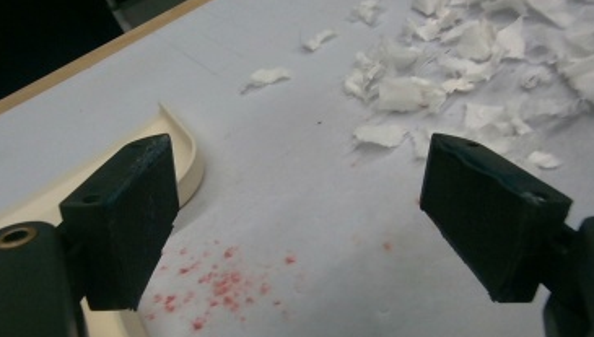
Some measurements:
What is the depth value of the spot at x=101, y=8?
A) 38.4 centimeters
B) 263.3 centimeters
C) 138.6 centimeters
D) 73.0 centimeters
C) 138.6 centimeters
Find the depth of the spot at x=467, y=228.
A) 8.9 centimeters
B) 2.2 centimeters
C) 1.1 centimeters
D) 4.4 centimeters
A) 8.9 centimeters
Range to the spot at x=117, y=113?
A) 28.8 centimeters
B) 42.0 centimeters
A) 28.8 centimeters
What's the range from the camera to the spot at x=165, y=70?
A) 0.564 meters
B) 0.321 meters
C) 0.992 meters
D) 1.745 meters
B) 0.321 meters
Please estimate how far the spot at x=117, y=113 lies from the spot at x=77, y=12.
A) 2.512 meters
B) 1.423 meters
B) 1.423 meters
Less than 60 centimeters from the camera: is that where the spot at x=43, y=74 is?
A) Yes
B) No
B) No
